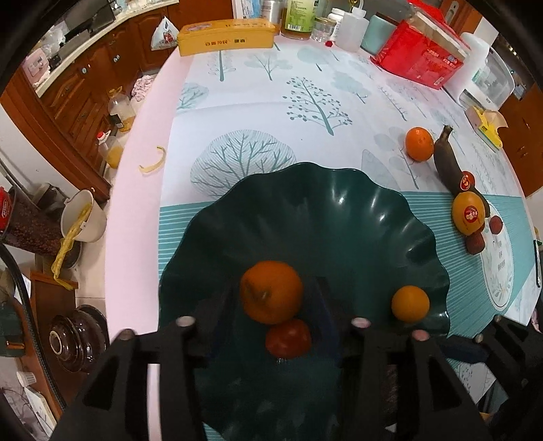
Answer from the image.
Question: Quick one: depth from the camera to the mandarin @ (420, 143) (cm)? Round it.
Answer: 19 centimeters

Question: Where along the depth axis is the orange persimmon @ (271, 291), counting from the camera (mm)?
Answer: 114 millimeters

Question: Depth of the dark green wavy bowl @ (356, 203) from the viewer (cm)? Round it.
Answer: 16 centimeters

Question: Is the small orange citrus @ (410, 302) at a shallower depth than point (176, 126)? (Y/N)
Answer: Y

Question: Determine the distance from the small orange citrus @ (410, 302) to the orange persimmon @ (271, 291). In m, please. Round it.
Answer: 0.11 meters

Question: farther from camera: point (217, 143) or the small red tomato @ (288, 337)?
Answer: Point (217, 143)

